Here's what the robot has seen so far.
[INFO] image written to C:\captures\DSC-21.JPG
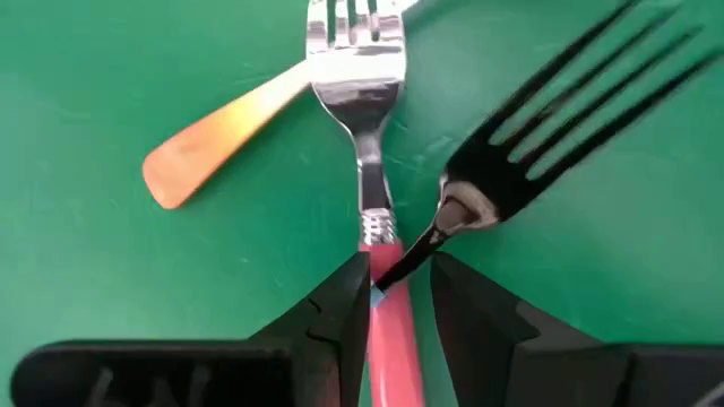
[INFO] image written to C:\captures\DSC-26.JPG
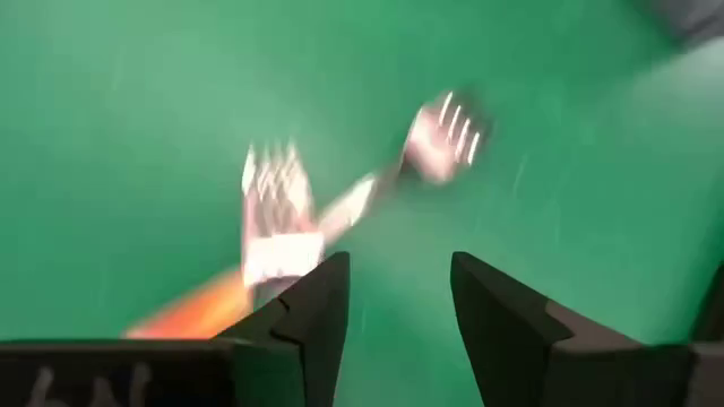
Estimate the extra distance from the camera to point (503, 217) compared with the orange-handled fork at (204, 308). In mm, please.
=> 41
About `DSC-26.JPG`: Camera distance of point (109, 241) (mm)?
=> 146
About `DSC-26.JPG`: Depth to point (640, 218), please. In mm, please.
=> 212
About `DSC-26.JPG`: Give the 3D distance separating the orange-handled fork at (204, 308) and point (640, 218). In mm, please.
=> 236
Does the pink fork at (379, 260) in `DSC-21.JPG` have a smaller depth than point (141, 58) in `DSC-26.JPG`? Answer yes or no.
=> Yes.
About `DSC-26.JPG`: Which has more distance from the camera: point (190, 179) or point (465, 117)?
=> point (465, 117)
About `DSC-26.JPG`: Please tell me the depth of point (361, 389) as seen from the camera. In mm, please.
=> 163
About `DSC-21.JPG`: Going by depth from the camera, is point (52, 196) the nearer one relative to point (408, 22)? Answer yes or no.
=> No.
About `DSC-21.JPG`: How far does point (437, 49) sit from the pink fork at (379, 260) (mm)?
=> 70
